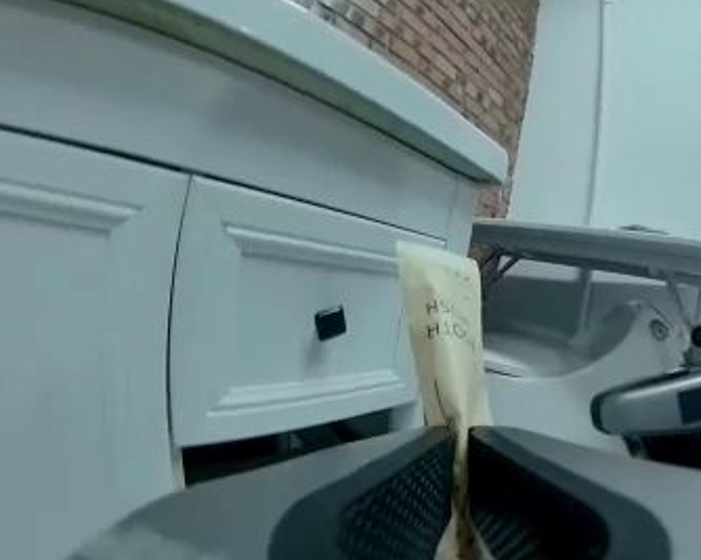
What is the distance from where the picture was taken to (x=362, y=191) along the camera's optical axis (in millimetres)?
325

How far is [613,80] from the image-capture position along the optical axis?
85.7 cm

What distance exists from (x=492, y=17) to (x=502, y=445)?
1550mm

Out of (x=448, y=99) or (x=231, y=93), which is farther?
(x=448, y=99)

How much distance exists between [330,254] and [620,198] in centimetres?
114.6

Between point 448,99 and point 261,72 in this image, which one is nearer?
point 261,72

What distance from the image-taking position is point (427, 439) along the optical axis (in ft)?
0.318

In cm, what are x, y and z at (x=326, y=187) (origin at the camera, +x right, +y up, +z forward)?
(-2.5, 8.8, 30.5)

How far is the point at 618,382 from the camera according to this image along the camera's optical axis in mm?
475

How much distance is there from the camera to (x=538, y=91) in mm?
1132

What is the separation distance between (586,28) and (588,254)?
52.25 inches

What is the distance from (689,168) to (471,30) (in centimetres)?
97.5

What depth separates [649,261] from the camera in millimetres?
423

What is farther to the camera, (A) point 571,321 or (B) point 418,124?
(A) point 571,321

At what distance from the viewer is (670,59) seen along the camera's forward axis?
661 millimetres

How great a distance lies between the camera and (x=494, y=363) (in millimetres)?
619

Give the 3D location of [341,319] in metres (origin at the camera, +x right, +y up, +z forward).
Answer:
(-0.010, -0.041, 0.329)
